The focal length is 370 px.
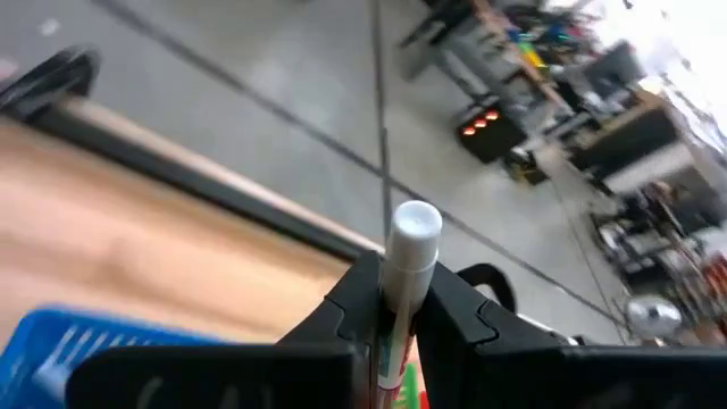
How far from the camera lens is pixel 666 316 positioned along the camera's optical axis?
10.635 feet

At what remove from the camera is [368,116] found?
245.6cm

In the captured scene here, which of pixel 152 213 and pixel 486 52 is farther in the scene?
pixel 486 52

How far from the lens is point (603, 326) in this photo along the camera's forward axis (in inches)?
138.49

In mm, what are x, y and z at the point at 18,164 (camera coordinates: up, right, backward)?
(28, -226, -238)

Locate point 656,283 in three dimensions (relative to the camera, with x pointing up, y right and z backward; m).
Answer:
(-0.817, 3.128, -3.924)

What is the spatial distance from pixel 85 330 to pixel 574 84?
3.897 m

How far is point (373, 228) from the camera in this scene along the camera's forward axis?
1.895m

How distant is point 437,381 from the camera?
7.2cm

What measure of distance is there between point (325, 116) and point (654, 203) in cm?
405.8

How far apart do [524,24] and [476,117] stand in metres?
0.923

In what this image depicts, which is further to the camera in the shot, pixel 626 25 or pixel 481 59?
pixel 626 25

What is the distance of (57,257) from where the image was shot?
0.228 meters

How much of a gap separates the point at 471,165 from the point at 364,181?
158.2 cm

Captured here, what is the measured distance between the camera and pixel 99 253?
0.246 metres

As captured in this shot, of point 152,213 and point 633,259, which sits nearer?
point 152,213

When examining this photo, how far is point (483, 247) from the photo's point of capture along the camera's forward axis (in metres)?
2.625

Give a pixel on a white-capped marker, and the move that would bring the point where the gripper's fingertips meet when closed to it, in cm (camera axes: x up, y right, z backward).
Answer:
(409,245), offset (1.2, -0.1, 3.7)
